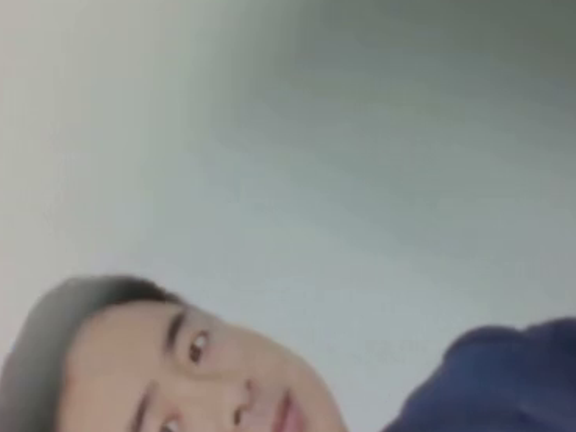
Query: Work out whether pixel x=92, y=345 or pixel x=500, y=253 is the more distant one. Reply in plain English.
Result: I'd go with pixel x=92, y=345.
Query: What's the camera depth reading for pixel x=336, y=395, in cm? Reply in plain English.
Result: The depth is 14.9cm.
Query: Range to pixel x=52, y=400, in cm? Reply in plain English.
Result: The depth is 16.7cm.
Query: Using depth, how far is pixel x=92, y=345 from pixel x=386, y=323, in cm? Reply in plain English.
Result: It's about 5.2cm.
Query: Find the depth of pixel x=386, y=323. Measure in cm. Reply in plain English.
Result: The depth is 14.6cm.
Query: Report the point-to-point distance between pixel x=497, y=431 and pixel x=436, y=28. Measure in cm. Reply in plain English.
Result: The distance is about 6.1cm.
